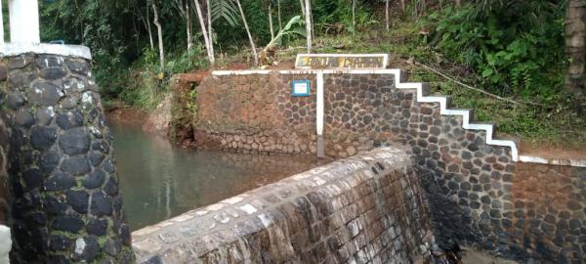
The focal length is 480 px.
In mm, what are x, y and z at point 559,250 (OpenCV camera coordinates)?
(3638, 1622, 6621)

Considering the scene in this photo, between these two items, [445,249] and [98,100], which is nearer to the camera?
[98,100]

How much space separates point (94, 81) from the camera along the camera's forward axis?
2736mm

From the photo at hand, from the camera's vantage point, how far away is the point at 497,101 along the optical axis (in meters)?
8.27

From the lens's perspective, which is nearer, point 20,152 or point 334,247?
point 20,152

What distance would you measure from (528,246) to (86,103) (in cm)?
640

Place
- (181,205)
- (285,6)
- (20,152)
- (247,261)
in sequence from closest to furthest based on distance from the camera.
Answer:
(20,152), (247,261), (181,205), (285,6)

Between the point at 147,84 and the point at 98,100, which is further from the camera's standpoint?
the point at 147,84

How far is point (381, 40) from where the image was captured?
11000 millimetres

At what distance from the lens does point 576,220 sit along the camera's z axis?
649 cm

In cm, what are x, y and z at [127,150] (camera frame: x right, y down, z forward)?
(-398, 43, 1163)

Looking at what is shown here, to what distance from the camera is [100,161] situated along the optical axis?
2.63 m

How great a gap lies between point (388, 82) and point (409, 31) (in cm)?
305

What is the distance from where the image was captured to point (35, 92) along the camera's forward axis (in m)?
2.48

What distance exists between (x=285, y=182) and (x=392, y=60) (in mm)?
5079

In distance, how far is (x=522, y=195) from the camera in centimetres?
690

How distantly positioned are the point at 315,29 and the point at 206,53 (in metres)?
3.54

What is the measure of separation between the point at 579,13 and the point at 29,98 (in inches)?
296

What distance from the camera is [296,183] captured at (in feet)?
17.2

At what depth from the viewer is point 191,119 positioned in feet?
40.0

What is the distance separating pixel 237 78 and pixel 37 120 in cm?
827

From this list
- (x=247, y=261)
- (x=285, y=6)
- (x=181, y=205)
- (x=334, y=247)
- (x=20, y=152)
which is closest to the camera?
(x=20, y=152)

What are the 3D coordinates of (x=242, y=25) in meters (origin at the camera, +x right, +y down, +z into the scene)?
(-1.67, -3.51, 16.05)
